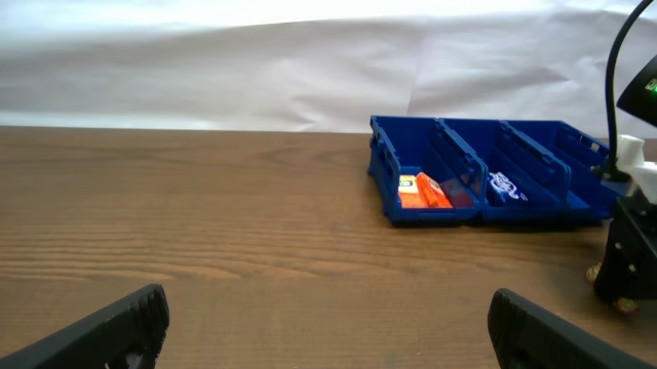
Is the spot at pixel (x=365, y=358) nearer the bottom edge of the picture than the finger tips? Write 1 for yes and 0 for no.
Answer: 1.
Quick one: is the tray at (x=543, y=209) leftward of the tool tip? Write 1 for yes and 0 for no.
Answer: 0
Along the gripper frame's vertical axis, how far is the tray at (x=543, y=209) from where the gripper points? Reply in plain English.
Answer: Move the gripper 12.5 cm down.
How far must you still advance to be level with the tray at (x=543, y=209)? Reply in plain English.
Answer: Approximately 28.0 cm.
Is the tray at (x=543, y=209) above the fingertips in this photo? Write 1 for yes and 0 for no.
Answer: 1.
